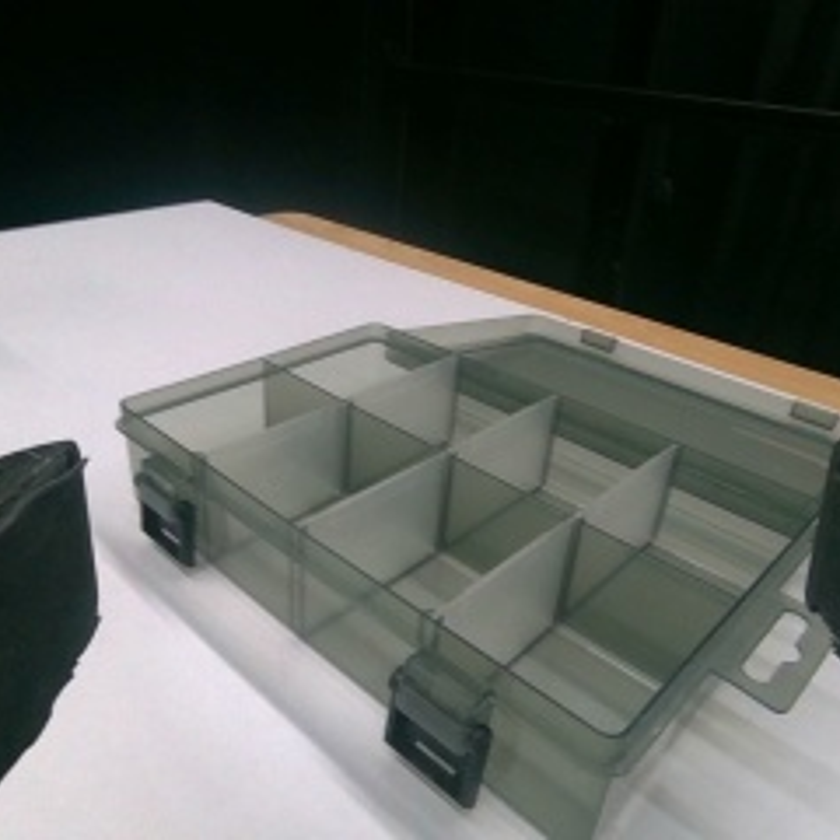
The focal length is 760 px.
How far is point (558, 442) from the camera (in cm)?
29.1
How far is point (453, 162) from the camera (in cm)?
146.1
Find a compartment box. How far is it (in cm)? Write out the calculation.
Location: (509, 512)
Opposite edges: (124, 432), (817, 666)
Size in the image = sqrt((817 - 124)**2 + (666 - 432)**2) = 731 px
Real size ~ 20.9 cm
Distance = focal length * real size / size in the image = 760 * 20.9 / 731 = 21.7 cm
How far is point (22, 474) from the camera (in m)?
0.08
